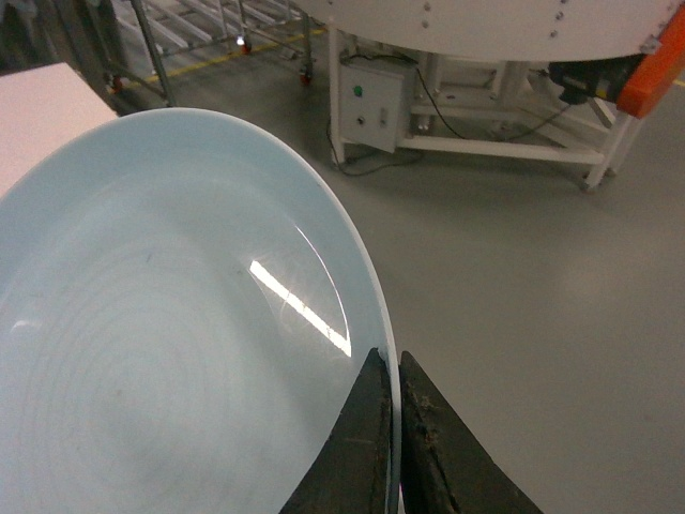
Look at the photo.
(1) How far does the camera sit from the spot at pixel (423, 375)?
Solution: 86 mm.
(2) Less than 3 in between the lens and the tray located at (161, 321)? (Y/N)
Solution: N.
